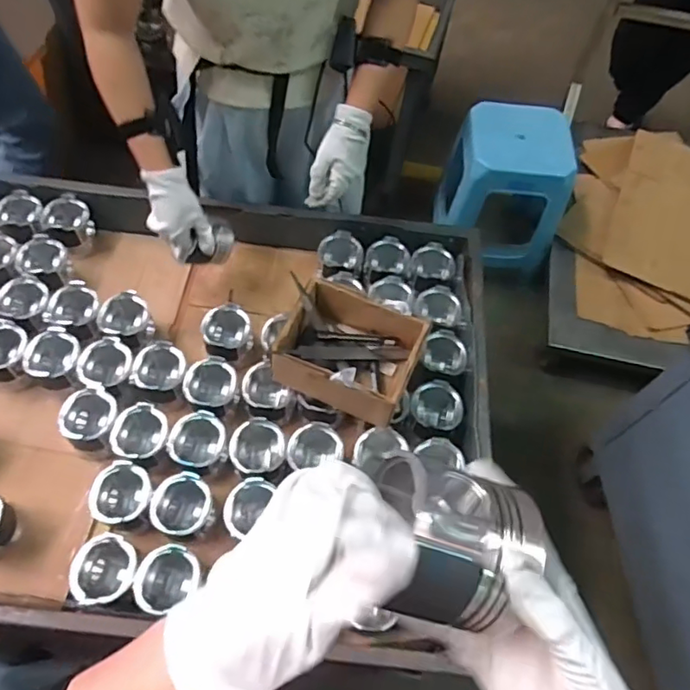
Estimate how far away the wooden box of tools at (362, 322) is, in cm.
86.2
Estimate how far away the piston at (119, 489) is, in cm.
82.2
